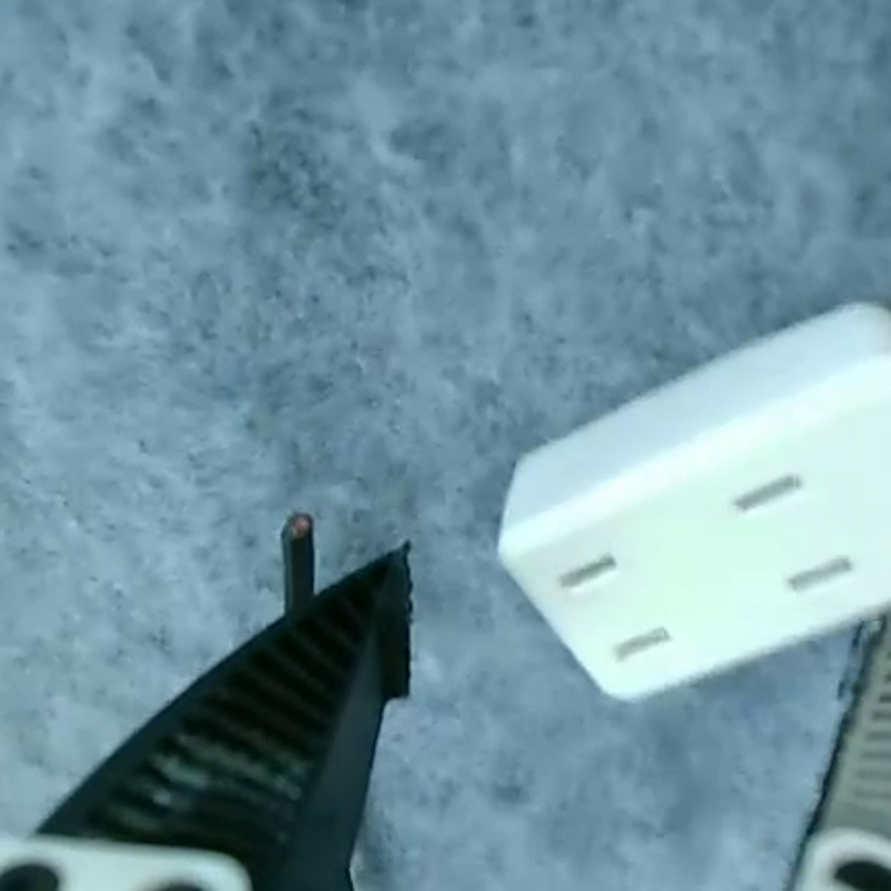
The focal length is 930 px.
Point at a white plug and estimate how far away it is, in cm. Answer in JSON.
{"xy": [793, 487], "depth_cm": 10.0}
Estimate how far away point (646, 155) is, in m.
0.111
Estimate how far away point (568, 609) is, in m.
0.116
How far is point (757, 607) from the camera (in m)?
0.110
